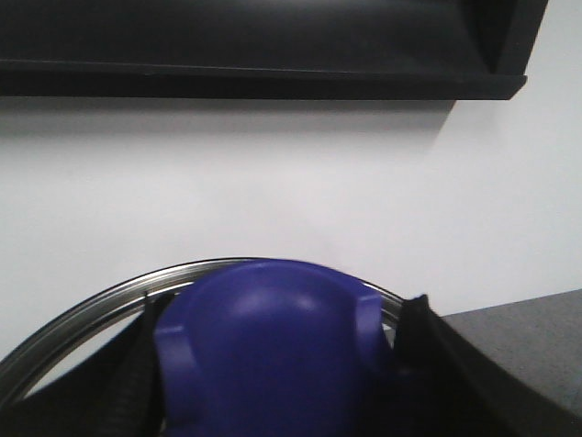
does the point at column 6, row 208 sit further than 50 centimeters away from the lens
Nope
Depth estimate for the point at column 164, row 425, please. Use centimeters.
10.0
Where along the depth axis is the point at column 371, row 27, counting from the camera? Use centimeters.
35.1
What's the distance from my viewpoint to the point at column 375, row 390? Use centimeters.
10.2
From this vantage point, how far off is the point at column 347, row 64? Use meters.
0.334
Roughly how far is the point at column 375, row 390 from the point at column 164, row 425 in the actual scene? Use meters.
0.046
